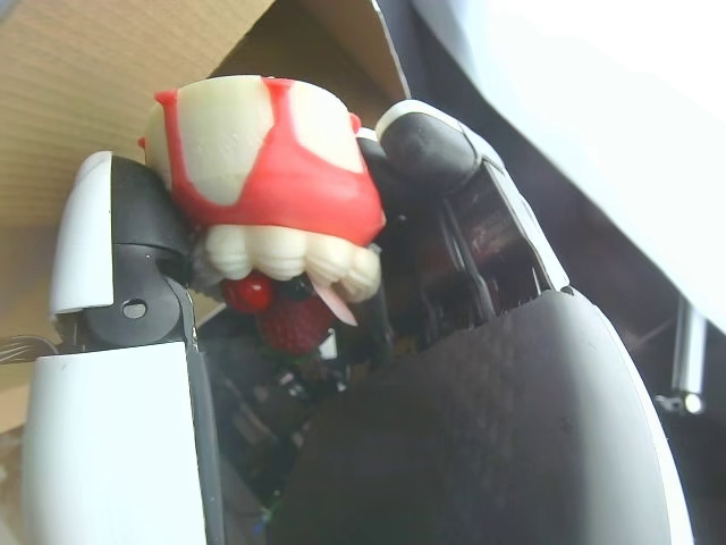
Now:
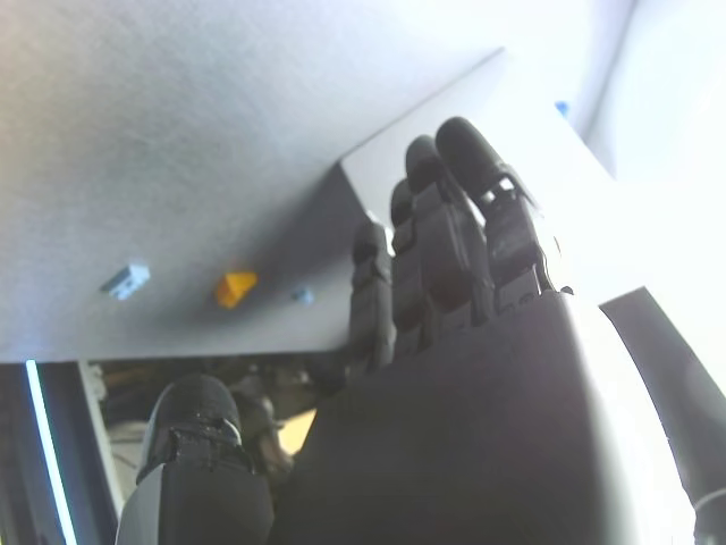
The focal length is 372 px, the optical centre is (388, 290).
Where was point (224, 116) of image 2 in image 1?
out of view
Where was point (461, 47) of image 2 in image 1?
out of view
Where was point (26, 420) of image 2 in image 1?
out of view
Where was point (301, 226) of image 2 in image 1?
out of view
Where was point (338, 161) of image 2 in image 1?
out of view
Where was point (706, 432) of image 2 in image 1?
[613, 279]
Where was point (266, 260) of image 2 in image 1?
out of view
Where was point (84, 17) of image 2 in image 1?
out of view
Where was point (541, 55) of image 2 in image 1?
out of view
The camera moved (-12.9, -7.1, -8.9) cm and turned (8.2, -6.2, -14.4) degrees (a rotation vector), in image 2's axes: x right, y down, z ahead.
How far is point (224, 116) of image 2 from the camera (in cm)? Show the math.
In image 1: out of view, so can't triangulate
Estimated depth ≈ 20.5 cm
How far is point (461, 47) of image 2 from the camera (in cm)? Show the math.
In image 1: out of view, so can't triangulate
Estimated depth ≈ 23.5 cm
